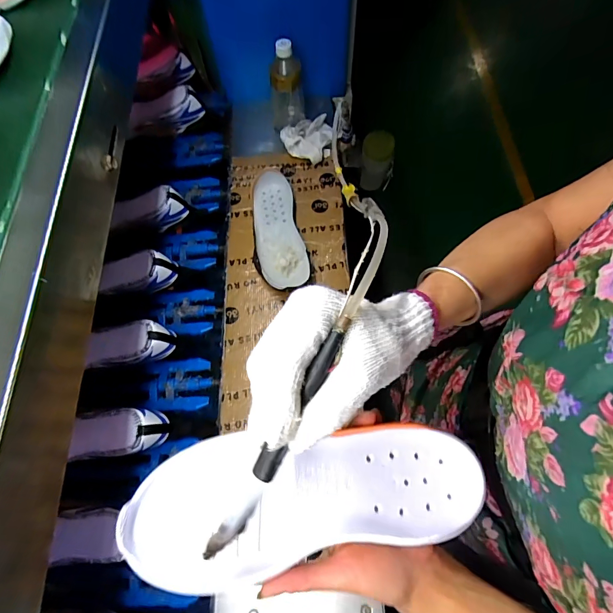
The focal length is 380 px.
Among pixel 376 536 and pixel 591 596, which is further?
pixel 376 536

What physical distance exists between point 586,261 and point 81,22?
1.976 feet

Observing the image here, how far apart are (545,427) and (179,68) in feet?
3.165

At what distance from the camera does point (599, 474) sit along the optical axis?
188 millimetres

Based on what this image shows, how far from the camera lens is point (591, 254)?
225 millimetres

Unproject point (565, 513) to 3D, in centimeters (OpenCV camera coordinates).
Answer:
(14.3, 11.4, 21.1)

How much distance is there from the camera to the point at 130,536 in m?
0.236

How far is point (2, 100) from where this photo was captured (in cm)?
39.9

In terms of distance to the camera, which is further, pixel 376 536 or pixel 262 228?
pixel 262 228

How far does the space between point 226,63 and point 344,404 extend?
33.97 inches

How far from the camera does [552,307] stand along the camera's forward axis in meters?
0.244

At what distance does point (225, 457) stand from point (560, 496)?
213mm

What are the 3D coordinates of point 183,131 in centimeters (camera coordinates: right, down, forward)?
(-28.1, -39.9, 86.2)

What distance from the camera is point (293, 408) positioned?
217 mm

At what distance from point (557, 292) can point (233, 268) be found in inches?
22.38

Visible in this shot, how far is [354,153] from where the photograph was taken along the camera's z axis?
2.861 feet

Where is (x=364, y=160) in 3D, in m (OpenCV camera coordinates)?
(0.131, -0.330, 0.860)

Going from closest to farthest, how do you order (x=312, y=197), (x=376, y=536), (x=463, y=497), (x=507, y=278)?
(x=376, y=536)
(x=463, y=497)
(x=507, y=278)
(x=312, y=197)

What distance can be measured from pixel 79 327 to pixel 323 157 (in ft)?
1.863

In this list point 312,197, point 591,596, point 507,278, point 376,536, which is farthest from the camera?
point 312,197

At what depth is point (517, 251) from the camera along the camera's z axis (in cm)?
33.4

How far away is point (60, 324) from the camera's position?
68.5cm
